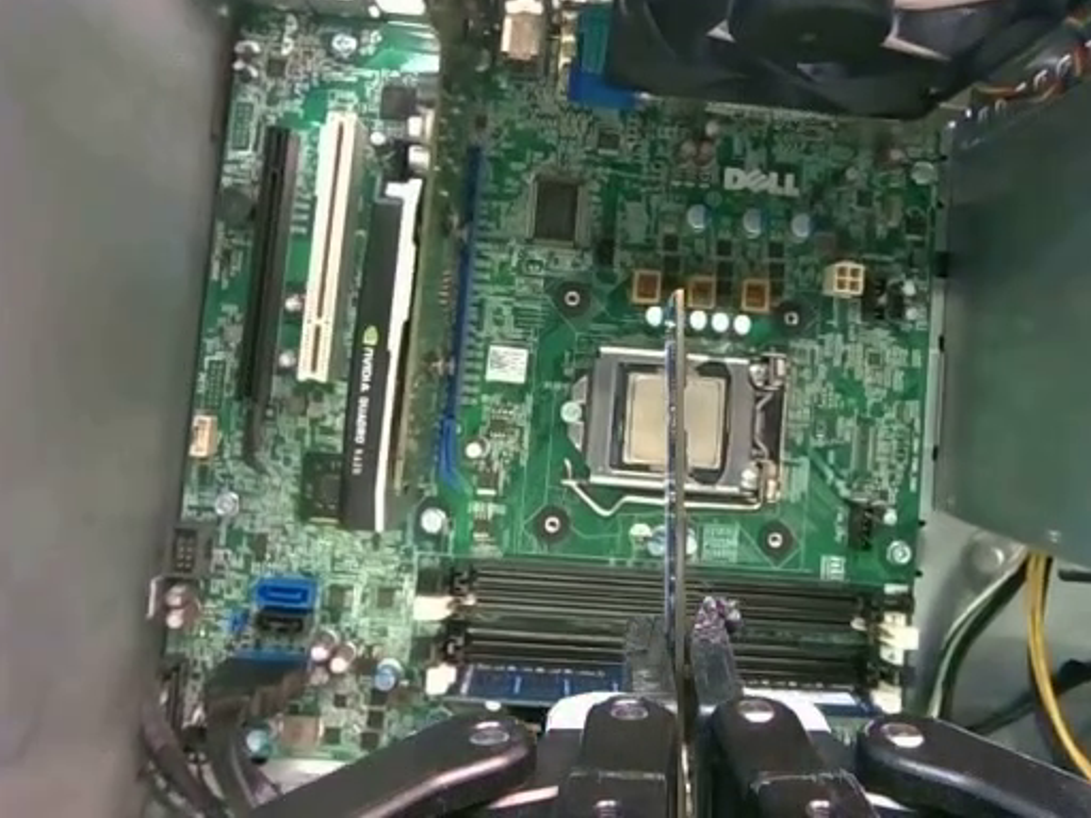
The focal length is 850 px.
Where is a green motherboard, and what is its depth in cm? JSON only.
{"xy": [452, 252], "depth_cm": 25.0}
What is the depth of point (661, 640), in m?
0.147
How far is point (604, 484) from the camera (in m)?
0.280
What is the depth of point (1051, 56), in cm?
23.9
